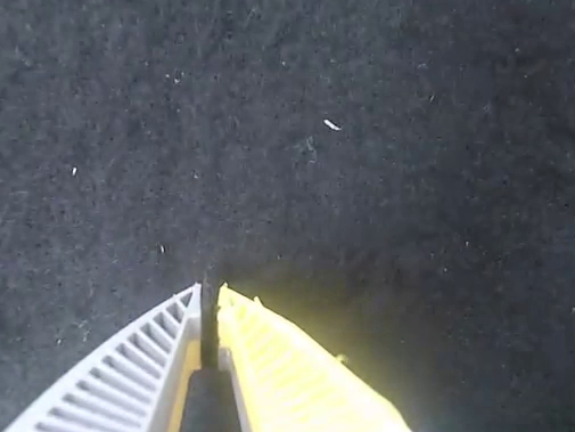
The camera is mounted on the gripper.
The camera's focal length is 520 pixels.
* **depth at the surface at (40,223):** 0.133 m
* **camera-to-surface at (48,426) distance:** 0.079 m
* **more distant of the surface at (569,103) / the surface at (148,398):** the surface at (569,103)
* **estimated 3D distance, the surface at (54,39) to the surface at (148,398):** 0.100 m
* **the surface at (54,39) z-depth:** 0.136 m
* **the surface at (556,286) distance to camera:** 0.139 m
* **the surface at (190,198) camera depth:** 0.137 m
